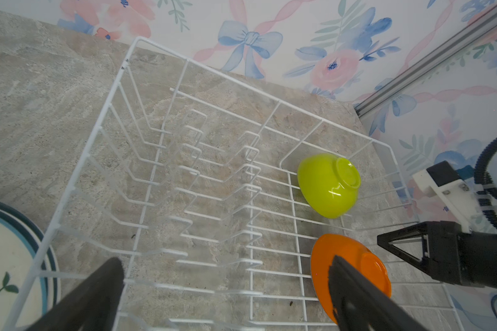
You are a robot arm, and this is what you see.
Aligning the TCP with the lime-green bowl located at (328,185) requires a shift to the right.
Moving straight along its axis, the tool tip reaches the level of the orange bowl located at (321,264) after 13.9 cm.
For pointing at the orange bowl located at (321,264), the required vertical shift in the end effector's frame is down.
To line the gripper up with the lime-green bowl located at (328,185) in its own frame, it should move 16.9 cm to the right and 11.8 cm down.
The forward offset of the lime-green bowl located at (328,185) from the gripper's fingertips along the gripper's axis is 21.7 cm.
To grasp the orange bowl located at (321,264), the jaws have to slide right.
